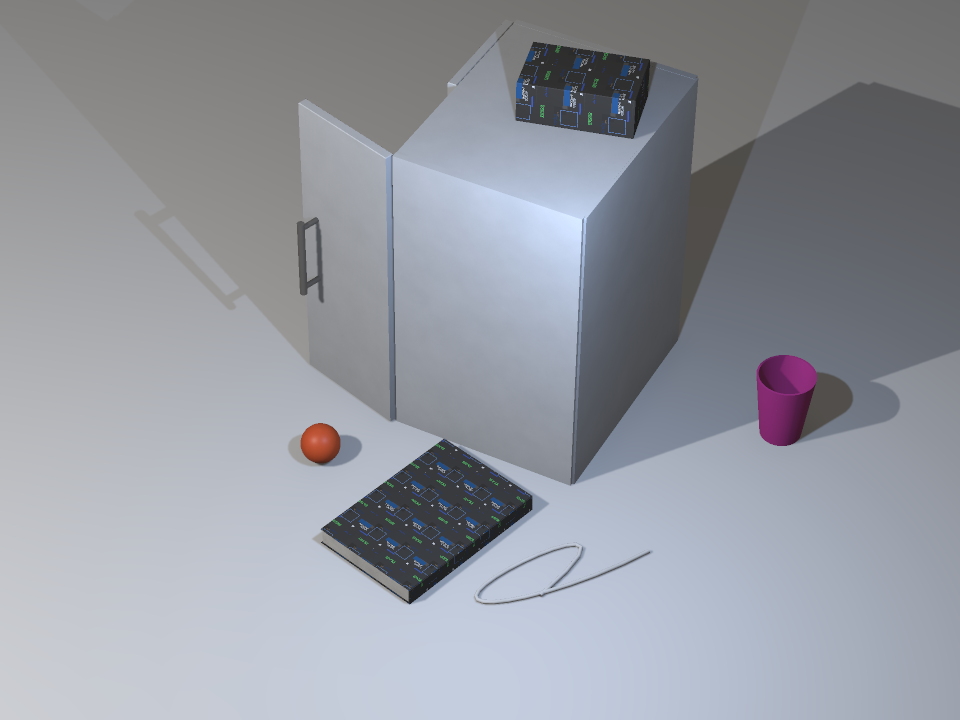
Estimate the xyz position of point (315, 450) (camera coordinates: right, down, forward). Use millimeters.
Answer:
(-230, 126, 3756)

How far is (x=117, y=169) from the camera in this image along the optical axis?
4.289 metres

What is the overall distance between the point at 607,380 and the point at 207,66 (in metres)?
1.111

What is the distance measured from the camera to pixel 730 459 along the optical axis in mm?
3806

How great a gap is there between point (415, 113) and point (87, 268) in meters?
0.636

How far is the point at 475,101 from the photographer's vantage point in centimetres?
363.2

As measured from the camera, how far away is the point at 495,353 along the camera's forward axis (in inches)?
144.63

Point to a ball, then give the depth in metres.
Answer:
(320, 443), 3.754 metres

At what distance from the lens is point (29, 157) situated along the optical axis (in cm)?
431.0

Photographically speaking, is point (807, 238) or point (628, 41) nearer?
point (807, 238)

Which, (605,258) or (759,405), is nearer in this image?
(605,258)

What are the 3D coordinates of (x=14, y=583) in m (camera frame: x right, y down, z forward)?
(-0.626, 0.300, 3.615)

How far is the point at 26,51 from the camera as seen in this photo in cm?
452.6

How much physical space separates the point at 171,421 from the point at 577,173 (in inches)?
29.16

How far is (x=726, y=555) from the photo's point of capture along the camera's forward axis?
3666 mm

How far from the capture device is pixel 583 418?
370.6cm

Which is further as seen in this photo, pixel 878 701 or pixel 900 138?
pixel 900 138

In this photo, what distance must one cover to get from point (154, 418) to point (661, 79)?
87.4 cm
